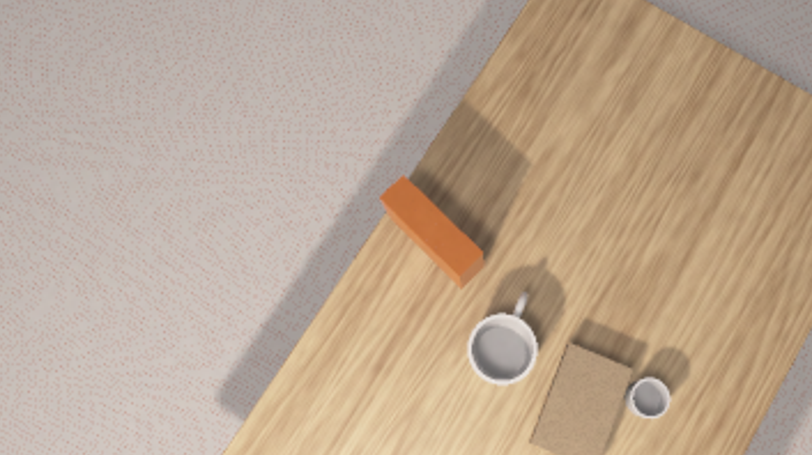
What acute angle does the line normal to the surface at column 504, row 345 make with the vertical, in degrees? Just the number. 1
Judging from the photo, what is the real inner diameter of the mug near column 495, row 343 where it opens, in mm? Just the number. 73
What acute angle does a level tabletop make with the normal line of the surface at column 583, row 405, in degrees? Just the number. 90
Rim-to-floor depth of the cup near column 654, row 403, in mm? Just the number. 46
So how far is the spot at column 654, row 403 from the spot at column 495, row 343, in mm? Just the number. 210
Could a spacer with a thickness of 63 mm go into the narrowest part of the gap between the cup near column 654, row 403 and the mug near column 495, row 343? Yes.
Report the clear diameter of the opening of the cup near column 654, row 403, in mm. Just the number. 41
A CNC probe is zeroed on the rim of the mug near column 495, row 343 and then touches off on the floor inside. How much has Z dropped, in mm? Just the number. 70
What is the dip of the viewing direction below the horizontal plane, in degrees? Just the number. 78
